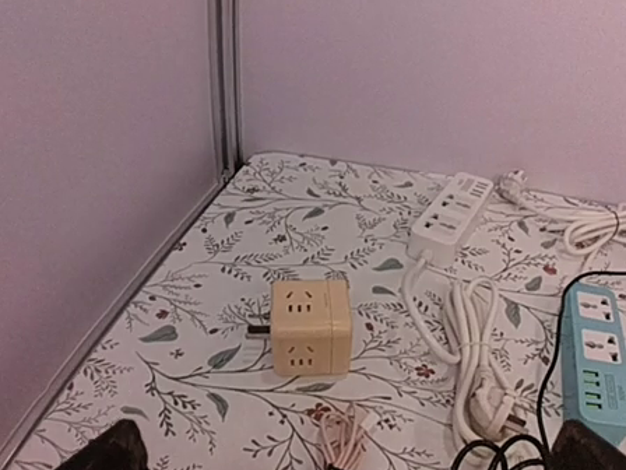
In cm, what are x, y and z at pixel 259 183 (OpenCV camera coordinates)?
(-6.8, -6.4, 59.8)

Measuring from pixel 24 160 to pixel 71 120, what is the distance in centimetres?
6.2

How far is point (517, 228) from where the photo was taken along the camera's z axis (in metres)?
0.524

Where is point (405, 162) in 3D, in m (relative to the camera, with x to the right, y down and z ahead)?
(0.125, -0.097, 0.630)

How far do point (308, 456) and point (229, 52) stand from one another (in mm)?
499

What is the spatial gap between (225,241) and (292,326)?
7.80 inches

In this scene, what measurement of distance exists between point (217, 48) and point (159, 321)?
1.205 feet

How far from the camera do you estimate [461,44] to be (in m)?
0.521

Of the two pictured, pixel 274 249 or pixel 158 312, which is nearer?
pixel 158 312

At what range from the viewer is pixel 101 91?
39.3 cm

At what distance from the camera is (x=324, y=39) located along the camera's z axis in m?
0.565

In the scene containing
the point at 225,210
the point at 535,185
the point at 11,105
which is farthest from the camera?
the point at 535,185

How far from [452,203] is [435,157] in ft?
0.402

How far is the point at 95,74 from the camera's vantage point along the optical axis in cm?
37.9

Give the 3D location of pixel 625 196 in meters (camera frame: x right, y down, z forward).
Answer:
(0.430, -0.049, 0.559)

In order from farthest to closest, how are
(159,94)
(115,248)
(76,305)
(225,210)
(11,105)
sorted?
(225,210)
(159,94)
(115,248)
(76,305)
(11,105)

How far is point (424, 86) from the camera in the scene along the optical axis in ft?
1.852

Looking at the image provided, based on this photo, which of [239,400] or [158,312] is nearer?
[239,400]

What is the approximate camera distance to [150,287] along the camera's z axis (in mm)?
437

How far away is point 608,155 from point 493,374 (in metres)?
0.372

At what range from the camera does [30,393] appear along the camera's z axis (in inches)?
13.28

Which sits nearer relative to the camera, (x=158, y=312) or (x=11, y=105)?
(x=11, y=105)

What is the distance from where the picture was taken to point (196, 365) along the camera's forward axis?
0.363 metres
